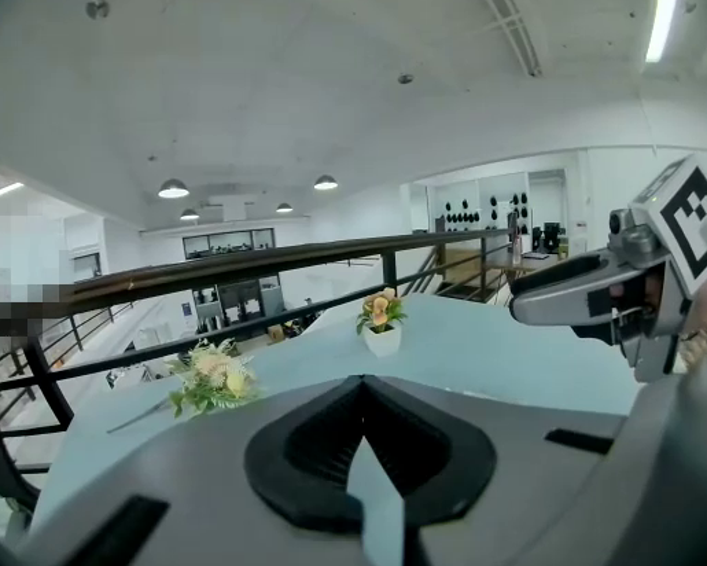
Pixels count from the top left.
which one is more distant pixel (401, 120) or pixel (516, 383)
A. pixel (516, 383)
B. pixel (401, 120)
Answer: B. pixel (401, 120)
Camera-to-pixel (365, 125) range?
A. 2.2 m
B. 3.5 m
Answer: B. 3.5 m
depth from camera for pixel (224, 305)
A. 6.1 m
B. 3.1 m
C. 0.8 m
D. 1.6 m
Answer: A. 6.1 m
distance from camera to pixel (459, 127)?
A. 5.8 m
B. 3.9 m
C. 8.7 m
D. 2.6 m
Answer: D. 2.6 m
